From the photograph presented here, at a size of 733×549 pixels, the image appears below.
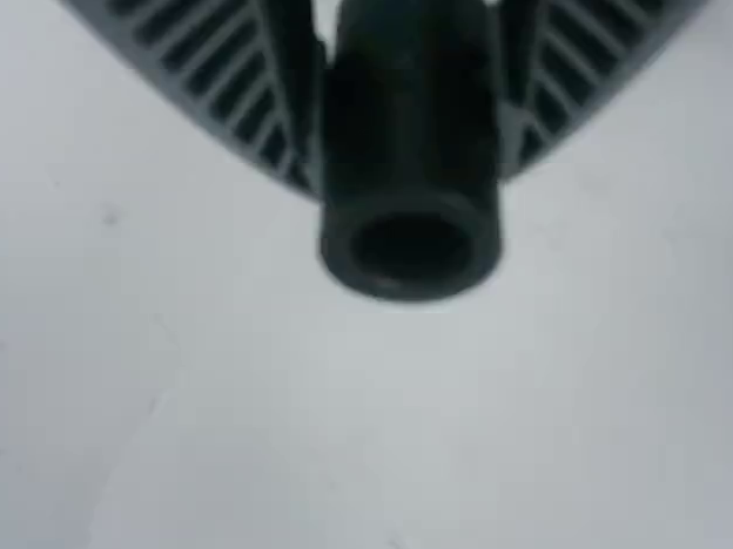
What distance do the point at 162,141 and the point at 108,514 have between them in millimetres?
164

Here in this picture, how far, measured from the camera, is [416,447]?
243mm

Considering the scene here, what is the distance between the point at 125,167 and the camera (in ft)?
0.69

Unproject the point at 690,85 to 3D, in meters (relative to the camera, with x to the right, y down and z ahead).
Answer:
(0.135, -0.079, 0.224)

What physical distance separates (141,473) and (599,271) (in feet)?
0.72

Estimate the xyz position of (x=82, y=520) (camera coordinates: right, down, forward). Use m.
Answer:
(-0.125, 0.108, 0.235)

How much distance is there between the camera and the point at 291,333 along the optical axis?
228mm

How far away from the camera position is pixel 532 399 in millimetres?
244

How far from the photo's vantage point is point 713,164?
232mm

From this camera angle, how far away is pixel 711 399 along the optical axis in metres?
0.25

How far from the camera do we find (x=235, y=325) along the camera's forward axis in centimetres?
22.5

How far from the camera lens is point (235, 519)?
0.24 metres

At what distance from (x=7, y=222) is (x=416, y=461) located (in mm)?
198

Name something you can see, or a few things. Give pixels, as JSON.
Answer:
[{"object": "black sleeve", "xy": [411, 245]}]

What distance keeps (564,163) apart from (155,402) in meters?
0.20
